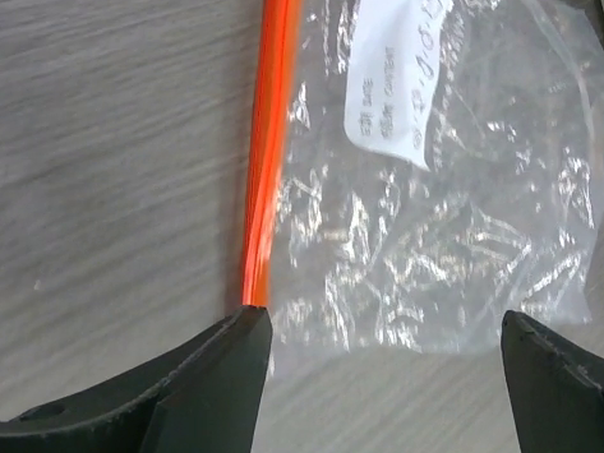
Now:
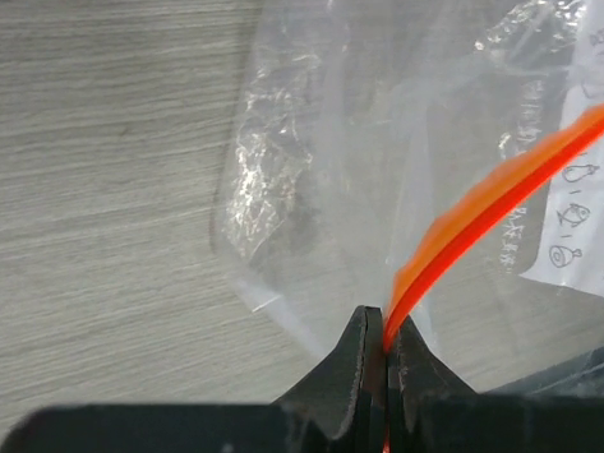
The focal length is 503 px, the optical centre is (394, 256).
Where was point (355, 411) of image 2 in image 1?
on the gripper
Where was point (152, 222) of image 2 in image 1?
out of view
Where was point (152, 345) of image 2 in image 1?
out of view
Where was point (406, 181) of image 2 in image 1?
hidden
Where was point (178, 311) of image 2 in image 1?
out of view
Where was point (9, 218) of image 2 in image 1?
out of view
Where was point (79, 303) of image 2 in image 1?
out of view
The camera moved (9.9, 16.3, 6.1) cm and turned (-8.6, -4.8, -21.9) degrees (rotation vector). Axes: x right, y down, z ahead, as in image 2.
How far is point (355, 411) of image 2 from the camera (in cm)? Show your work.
Match in image 1: it moves with the camera, so can't triangulate
Estimated depth ≈ 7.4 cm
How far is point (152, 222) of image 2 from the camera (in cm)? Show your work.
Match in image 1: out of view, so can't triangulate
Estimated depth ≈ 28.1 cm
